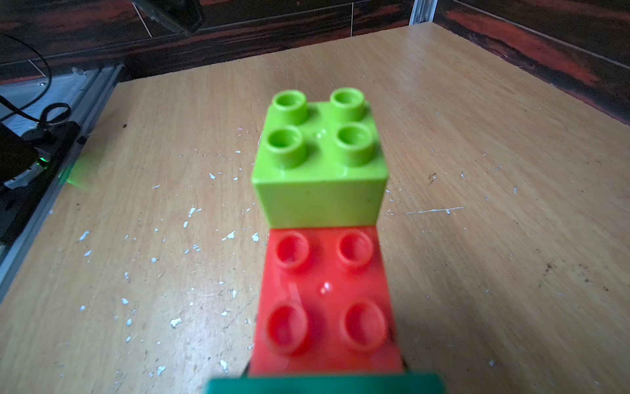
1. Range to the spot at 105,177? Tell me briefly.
28.5 cm or so.
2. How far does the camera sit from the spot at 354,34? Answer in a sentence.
The depth is 57.5 cm.
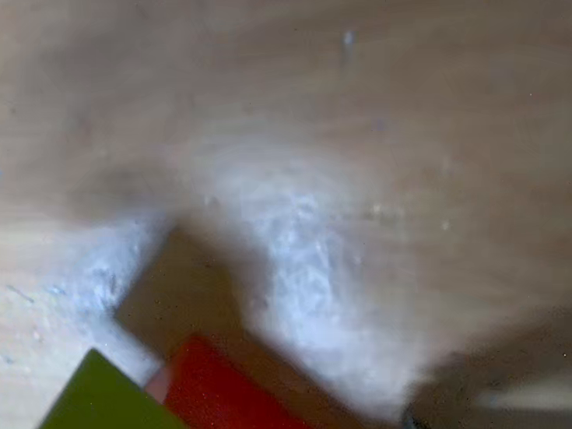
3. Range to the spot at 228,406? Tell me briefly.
10.4 cm or so.
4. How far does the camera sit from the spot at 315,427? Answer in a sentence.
The depth is 11.4 cm.
